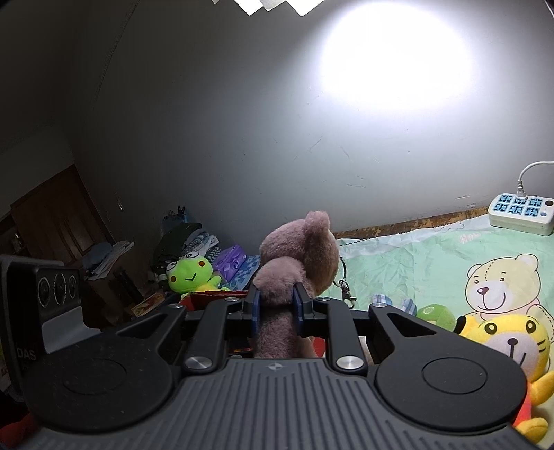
Point (x=446, y=130) is at a depth of 47.9 cm.
Point (x=223, y=94) and point (x=428, y=147) are 63.2 cm apart.
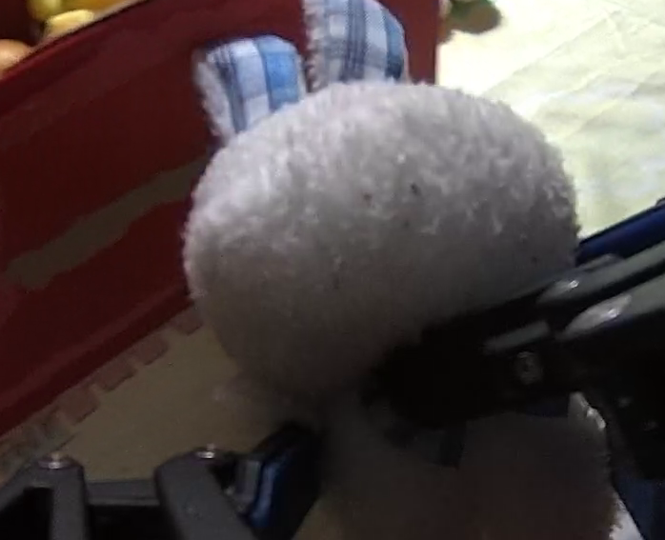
Point (x=211, y=14) is at a depth of 20.2 cm.
Point (x=245, y=194) and point (x=643, y=100) are 28.9 cm apart.
